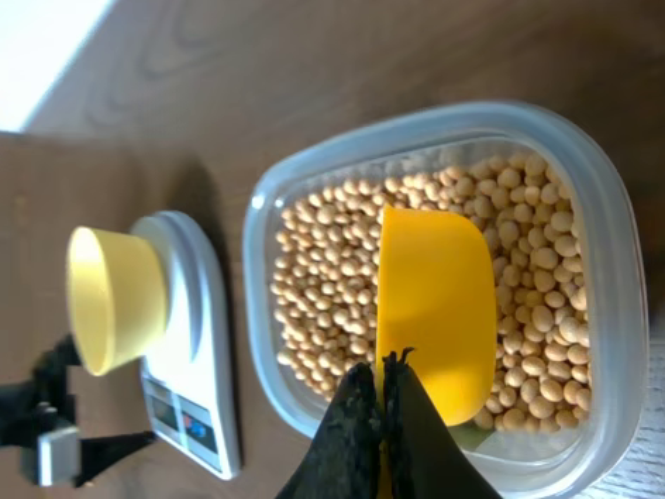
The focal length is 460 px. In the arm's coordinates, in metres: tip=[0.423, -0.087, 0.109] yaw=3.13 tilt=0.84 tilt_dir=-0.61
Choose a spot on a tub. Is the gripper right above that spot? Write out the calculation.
Tub: at (617, 274)
Where the gripper would land: (520, 351)
Gap right in the picture ≈ 0.036 m
Gap up in the picture ≈ 0.027 m
Picture right, in the arm's axes = (cos(yaw), sin(yaw)) = (cos(3.13), sin(3.13)) = (-1.000, 0.012)
Picture up, in the arm's axes = (-sin(yaw), cos(yaw)) = (-0.012, -1.000)
Move = gap right × picture right + gap up × picture up = 0.036 × (-1.000, 0.012) + 0.027 × (-0.012, -1.000) = (-0.036, -0.027) m
Goal = tip + move = (0.423, -0.087) + (-0.036, -0.027) = (0.387, -0.114) m
Distance to move = √((-0.036)² + (-0.027)²) = 0.045 m
Lined up (within 0.02 m)? 0.045 ≥ 0.02, so no
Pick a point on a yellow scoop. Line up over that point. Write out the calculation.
Yellow scoop: at (438, 302)
Where the gripper would land: (520, 351)
Gap right in the picture ≈ 0.002 m
Gap up in the picture ≈ 0.020 m
Picture right, in the arm's axes = (cos(yaw), sin(yaw)) = (cos(3.13), sin(3.13)) = (-1.000, 0.012)
Picture up, in the arm's axes = (-sin(yaw), cos(yaw)) = (-0.012, -1.000)
Move = gap right × picture right + gap up × picture up = 0.002 × (-1.000, 0.012) + 0.020 × (-0.012, -1.000) = (-0.002, -0.020) m
Goal = tip + move = (0.423, -0.087) + (-0.002, -0.020) = (0.421, -0.107) m
Distance to move = √((-0.002)² + (-0.020)²) = 0.02010 m
Lined up before moving (within 0.02 m)? 0.02010 ≥ 0.02, so no
